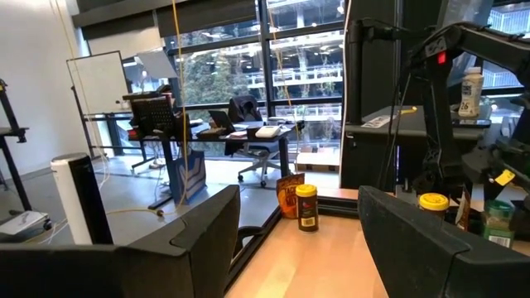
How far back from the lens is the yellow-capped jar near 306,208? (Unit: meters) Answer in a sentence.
The distance from the camera to the yellow-capped jar near 306,208 is 0.623 m.

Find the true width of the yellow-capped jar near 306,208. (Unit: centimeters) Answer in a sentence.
From the image, the width of the yellow-capped jar near 306,208 is estimated at 4.6 cm.

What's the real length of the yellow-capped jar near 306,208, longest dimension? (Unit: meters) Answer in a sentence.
At full length, the yellow-capped jar near 306,208 measures close to 0.113 m.

